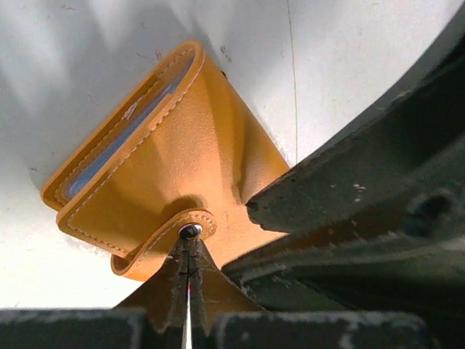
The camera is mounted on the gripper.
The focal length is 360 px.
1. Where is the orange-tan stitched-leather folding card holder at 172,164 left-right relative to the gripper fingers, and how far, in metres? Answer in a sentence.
The left-right offset of the orange-tan stitched-leather folding card holder at 172,164 with respect to the end effector is 0.006 metres left.
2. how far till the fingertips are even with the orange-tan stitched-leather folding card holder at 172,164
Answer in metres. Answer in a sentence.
Along the tool axis, the orange-tan stitched-leather folding card holder at 172,164 sits beyond the tool tip by 0.010 metres.
